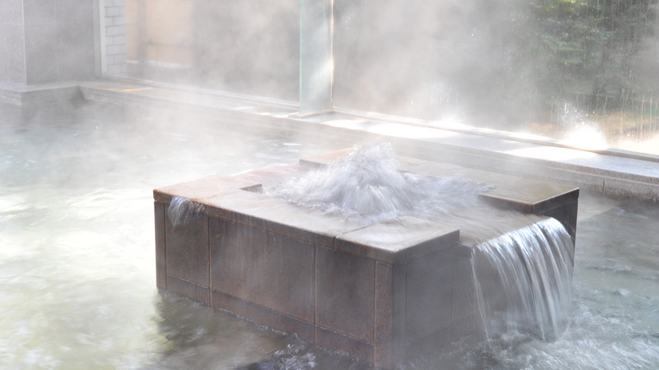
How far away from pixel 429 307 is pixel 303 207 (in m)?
0.72

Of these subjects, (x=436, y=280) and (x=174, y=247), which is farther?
(x=174, y=247)

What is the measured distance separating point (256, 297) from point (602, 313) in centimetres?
157

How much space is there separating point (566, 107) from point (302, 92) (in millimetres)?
2525

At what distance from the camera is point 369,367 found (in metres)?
3.01

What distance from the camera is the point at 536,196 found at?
143 inches

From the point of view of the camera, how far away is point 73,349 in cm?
317

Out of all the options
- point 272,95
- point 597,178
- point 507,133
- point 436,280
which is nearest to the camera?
point 436,280

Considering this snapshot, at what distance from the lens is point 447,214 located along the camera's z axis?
345 cm

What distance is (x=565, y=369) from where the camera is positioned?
3.02 meters

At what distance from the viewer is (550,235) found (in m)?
3.48

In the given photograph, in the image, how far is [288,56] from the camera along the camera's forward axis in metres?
8.57

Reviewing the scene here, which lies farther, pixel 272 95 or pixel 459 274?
pixel 272 95

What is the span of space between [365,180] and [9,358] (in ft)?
5.43

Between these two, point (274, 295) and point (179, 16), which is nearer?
point (274, 295)

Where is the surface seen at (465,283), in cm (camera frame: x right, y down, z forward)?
(56, 41, 325)

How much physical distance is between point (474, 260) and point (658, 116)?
357 cm

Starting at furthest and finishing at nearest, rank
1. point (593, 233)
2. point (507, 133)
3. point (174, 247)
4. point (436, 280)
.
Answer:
1. point (507, 133)
2. point (593, 233)
3. point (174, 247)
4. point (436, 280)

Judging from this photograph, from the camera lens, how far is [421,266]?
9.84 feet

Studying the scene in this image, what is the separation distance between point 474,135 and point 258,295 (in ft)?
13.0

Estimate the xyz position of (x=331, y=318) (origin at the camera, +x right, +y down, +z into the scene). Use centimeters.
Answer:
(1, 53, 312)

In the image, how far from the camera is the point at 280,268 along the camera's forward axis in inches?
128

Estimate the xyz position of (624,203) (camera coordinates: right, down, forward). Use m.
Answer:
(2.03, 0.13, 5.42)
